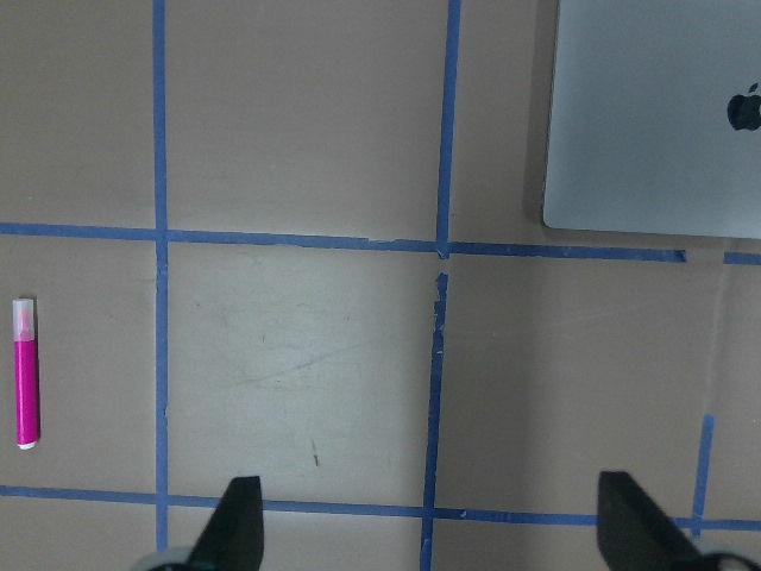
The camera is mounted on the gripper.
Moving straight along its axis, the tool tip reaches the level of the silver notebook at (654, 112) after 307 mm.
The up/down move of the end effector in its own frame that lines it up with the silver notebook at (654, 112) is 166 mm up.
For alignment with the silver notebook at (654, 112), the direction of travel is right.
